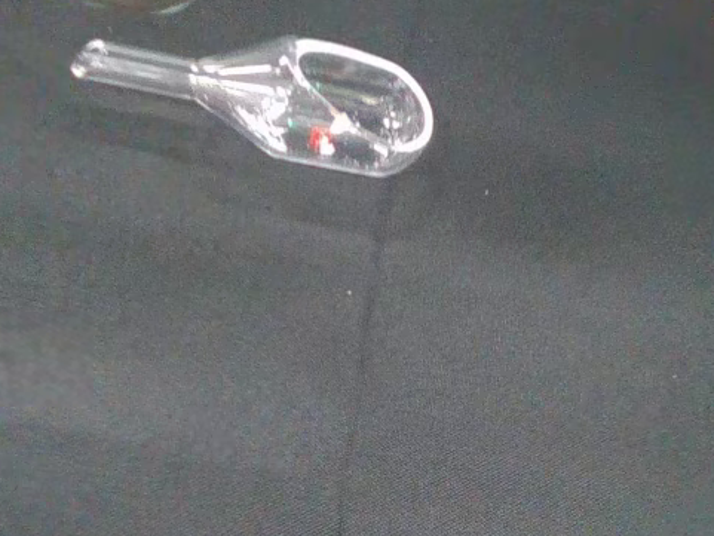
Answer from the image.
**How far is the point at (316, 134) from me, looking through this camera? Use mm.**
Around 281 mm

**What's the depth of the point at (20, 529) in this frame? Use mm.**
Around 214 mm

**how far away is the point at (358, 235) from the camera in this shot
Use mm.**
Around 274 mm

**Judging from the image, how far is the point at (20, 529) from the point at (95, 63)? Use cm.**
Around 13.9 cm

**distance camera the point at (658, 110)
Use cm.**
Around 32.4 cm

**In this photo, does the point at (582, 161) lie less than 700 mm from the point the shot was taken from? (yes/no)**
Yes

